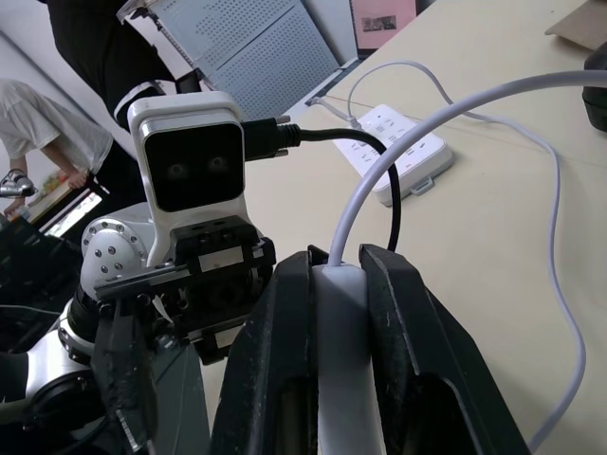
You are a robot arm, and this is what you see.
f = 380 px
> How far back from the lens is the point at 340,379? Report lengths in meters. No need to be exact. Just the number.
0.08
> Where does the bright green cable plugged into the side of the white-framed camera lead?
The cable plugged into the side of that camera is black, not bright green, and it runs down behind the gripper.
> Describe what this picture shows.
A black gripper holds a white object with a cable coming out of its end, with another robot arm carrying a camera beside it, a white power strip on a pale table, and people in the background.
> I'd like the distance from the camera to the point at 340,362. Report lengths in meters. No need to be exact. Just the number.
0.08
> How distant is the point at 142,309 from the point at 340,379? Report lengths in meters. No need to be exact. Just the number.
0.11
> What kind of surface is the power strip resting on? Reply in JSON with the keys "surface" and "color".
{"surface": "tabletop", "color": "cream"}
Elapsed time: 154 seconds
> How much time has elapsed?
The elapsed time is 154 seconds.
